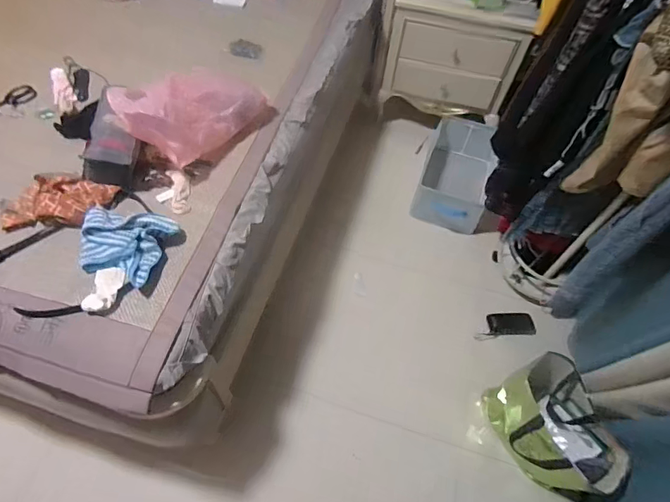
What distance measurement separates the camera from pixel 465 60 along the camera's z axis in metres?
1.684

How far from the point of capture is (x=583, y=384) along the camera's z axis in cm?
117.1

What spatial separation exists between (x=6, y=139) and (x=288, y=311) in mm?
1038

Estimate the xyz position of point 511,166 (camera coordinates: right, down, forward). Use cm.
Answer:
(54.9, -26.3, 134.9)

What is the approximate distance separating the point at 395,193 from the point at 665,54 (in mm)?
1132

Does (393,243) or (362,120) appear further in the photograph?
(362,120)

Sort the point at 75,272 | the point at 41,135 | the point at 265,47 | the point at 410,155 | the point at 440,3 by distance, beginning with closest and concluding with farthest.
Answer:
the point at 75,272
the point at 41,135
the point at 265,47
the point at 440,3
the point at 410,155

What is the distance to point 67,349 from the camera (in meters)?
0.849

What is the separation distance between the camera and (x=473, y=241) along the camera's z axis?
1670 mm

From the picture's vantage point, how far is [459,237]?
5.547 feet

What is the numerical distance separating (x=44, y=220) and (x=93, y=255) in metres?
0.197

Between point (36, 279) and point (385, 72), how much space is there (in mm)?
1543

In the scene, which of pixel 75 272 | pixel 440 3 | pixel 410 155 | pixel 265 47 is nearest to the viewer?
pixel 75 272

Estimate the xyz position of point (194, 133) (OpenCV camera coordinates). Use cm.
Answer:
(-35.1, -29.3, 102.2)

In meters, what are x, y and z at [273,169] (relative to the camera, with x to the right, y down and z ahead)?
(-0.170, -0.223, 1.137)

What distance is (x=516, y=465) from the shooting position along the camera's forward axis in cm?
130.1

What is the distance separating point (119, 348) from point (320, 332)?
802 mm

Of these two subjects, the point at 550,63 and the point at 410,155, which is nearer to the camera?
the point at 550,63

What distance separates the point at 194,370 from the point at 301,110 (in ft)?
2.706

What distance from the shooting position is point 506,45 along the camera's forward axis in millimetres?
1609

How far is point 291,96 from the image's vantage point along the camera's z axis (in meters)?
1.309

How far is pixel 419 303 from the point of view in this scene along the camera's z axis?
1594 millimetres
